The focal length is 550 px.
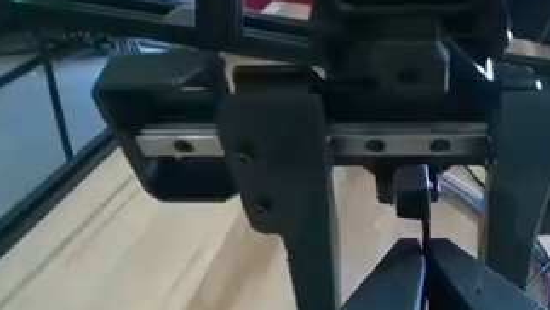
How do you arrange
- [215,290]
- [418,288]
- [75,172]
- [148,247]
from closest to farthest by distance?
1. [418,288]
2. [215,290]
3. [148,247]
4. [75,172]

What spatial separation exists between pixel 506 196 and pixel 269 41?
1.397ft

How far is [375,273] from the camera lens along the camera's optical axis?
85 mm

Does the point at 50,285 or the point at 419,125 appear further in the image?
the point at 50,285

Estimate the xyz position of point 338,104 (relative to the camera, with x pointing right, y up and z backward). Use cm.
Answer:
(1.9, 1.5, -16.3)

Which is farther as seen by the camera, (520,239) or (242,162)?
(242,162)

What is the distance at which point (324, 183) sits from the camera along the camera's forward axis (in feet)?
0.49

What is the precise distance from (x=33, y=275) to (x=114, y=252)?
0.124ft

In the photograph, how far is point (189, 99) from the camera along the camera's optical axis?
0.17 m

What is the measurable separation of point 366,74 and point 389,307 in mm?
98

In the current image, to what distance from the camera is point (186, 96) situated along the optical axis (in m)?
0.17

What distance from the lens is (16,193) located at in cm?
35.0

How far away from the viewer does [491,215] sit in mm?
136

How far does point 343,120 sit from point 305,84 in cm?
1.7

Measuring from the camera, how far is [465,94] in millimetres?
154

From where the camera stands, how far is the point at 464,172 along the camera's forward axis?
0.38 m

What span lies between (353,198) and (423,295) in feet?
0.89

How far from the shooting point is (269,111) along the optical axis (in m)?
0.15

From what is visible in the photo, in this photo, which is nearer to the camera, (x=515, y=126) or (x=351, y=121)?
(x=515, y=126)

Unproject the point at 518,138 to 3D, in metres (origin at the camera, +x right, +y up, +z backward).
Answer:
(0.065, 0.004, -0.138)

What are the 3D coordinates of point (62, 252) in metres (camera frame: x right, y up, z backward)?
(-0.108, -0.051, -0.311)

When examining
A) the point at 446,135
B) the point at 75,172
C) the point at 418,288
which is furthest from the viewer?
the point at 75,172

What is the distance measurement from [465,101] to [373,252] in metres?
0.16
